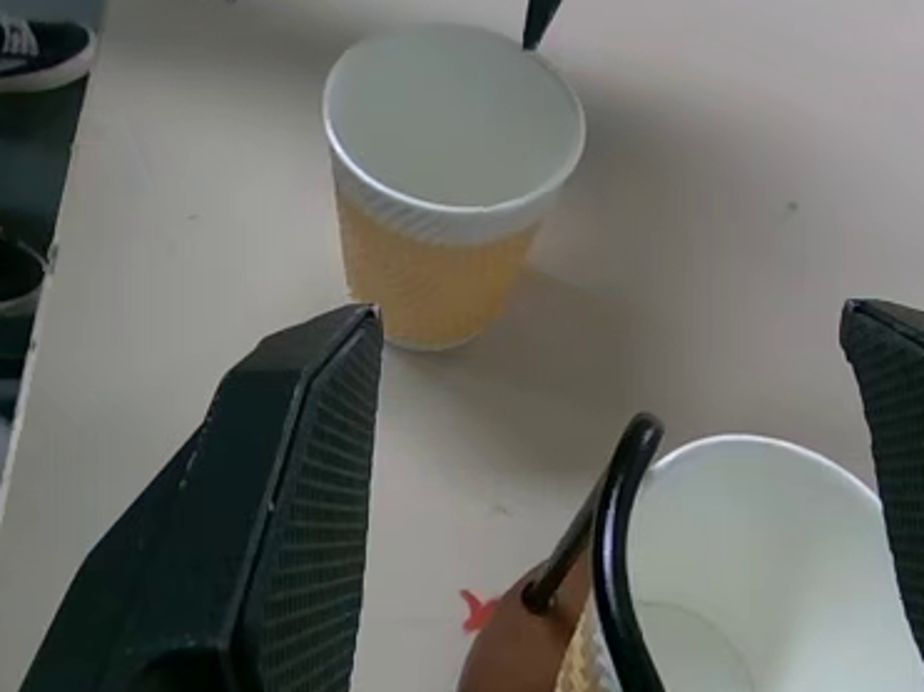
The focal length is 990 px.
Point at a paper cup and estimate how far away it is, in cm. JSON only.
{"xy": [454, 130], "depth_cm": 28.6}
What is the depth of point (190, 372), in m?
0.294
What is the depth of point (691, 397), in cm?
32.5
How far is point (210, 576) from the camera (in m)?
0.062
